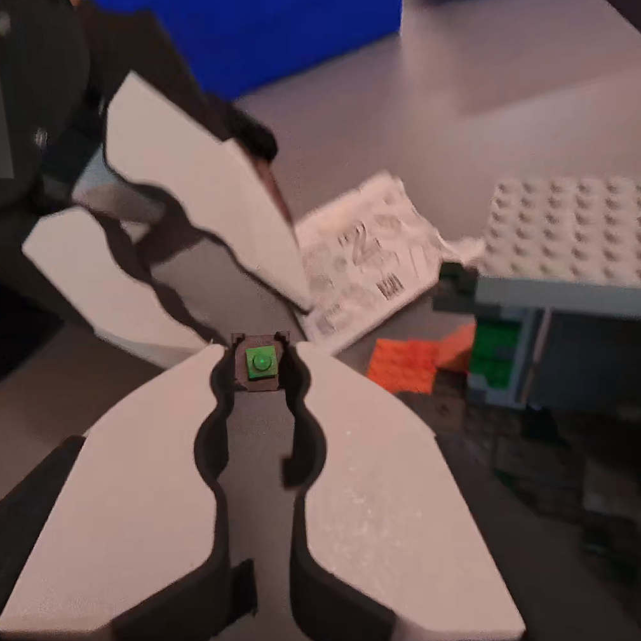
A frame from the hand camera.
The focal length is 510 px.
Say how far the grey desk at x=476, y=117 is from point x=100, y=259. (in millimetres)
Around 333 mm
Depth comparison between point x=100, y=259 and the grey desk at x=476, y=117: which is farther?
The grey desk at x=476, y=117
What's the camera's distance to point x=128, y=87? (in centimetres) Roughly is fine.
Around 17 cm
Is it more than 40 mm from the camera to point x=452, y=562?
Yes
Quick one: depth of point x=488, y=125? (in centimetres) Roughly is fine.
Around 40 cm
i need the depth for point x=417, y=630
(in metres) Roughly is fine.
Around 0.06 m
